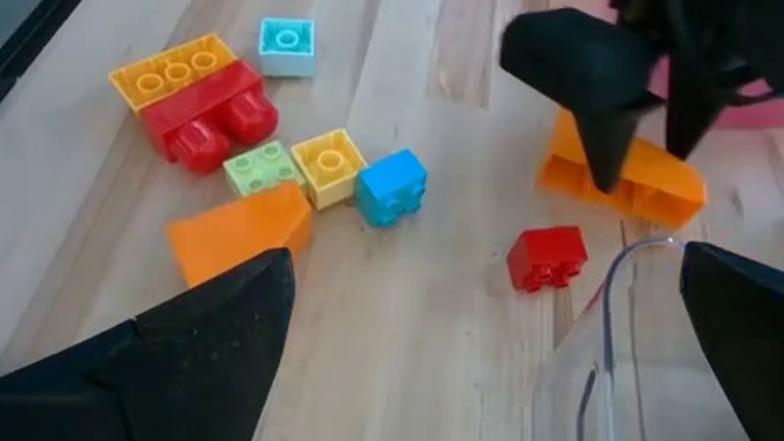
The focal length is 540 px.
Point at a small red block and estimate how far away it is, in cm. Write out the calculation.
Position in the image: (549, 257)
Edge pixels: (507, 264), (586, 251)
Size in the image = sqrt((586 - 507)**2 + (264 - 251)**2) = 80 px
Real size ~ 4.2 cm
Depth = focal length * real size / size in the image = 540 * 4.2 / 80 = 28.4 cm
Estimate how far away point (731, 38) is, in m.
0.236
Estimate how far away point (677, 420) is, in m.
0.269
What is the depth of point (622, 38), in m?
0.222
